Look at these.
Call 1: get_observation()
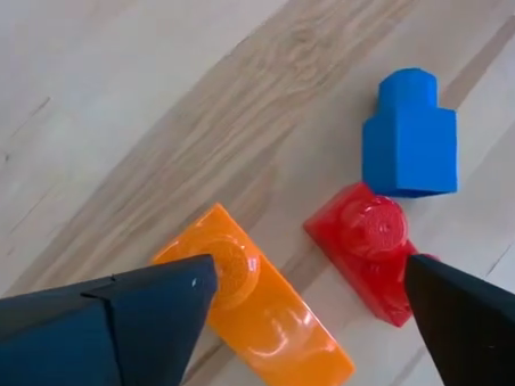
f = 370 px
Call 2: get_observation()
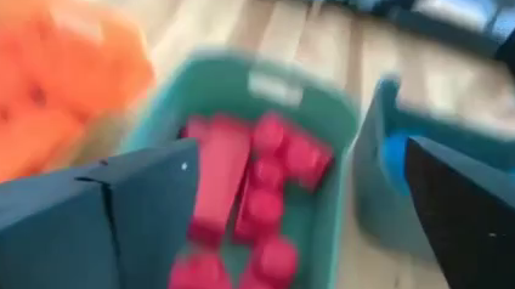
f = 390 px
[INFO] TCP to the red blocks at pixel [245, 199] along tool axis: 14.3 centimetres.
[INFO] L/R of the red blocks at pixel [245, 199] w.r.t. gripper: Left.
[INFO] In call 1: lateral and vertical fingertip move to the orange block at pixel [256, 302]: Left by 1.5 centimetres; down by 2.3 centimetres.
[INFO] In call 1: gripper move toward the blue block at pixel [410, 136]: Right by 5.0 centimetres; up by 3.1 centimetres; forward by 6.2 centimetres.
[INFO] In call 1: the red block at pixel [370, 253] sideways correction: Right by 3.1 centimetres.
